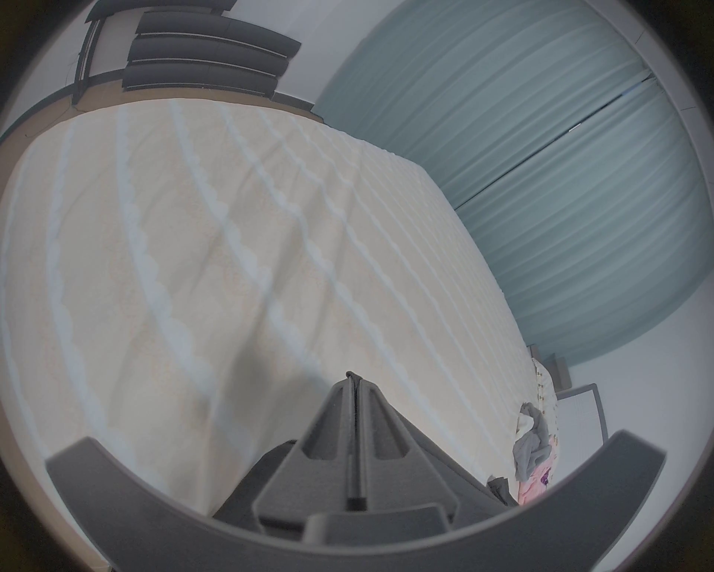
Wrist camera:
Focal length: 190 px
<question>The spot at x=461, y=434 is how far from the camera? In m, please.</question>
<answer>It's 0.23 metres away.</answer>
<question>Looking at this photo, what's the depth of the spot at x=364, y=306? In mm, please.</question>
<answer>Roughly 219 millimetres.</answer>
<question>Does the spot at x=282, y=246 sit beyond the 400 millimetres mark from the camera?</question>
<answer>no</answer>
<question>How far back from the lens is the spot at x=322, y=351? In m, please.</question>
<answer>It's roughly 0.16 metres from the lens.</answer>
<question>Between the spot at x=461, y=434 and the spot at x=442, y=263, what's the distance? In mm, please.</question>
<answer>About 359 millimetres apart.</answer>
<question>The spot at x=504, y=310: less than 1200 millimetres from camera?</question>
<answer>yes</answer>
